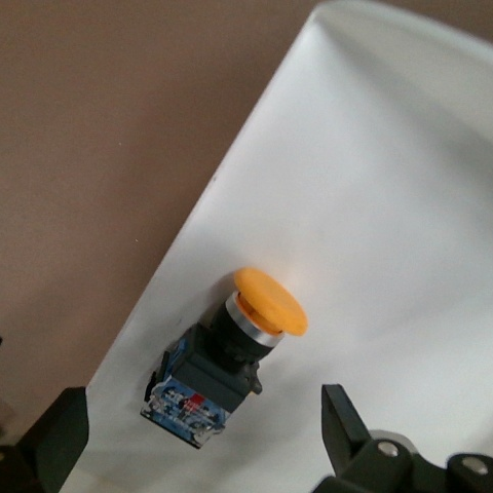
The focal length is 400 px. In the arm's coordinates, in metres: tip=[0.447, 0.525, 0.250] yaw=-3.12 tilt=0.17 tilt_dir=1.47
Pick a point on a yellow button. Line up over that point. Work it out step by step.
Yellow button: pixel (243, 354)
Going straight down, the gripper lands at: (208, 361)
Gap right in the image ~ 0.017 m
Gap up in the image ~ 0.001 m
Image right, in the arm's axes = (cos(yaw), sin(yaw)) = (cos(-3.12), sin(-3.12)) = (-1.000, -0.022)
Image up, in the arm's axes = (-sin(yaw), cos(yaw)) = (0.022, -1.000)
Move = gap right * image right + gap up * image up = 0.017 * (-1.000, -0.022) + 0.001 * (0.022, -1.000) = (-0.017, -0.001) m
New position = tip + move = (0.447, 0.525) + (-0.017, -0.001) = (0.430, 0.524) m
Length of the move = sqrt((-0.017)**2 + (-0.001)**2) = 0.017 m
Lined up before moving (within 0.02 m)? 0.017 < 0.02, so yes
